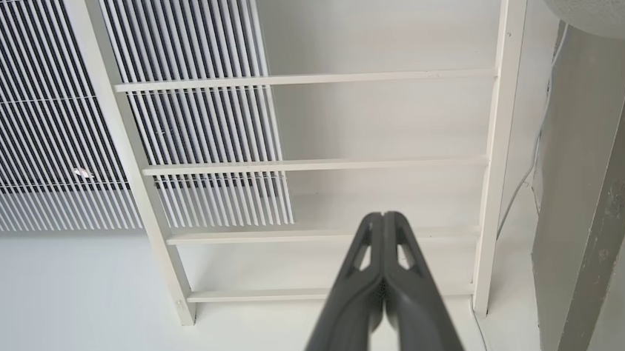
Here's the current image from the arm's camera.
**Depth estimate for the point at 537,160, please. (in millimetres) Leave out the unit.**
922

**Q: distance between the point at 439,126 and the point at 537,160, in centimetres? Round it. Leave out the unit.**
29

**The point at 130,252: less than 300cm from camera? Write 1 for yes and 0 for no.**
1

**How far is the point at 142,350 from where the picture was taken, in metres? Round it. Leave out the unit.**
1.08

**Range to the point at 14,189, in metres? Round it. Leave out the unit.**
1.23

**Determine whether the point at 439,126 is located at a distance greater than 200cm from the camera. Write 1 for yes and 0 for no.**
0

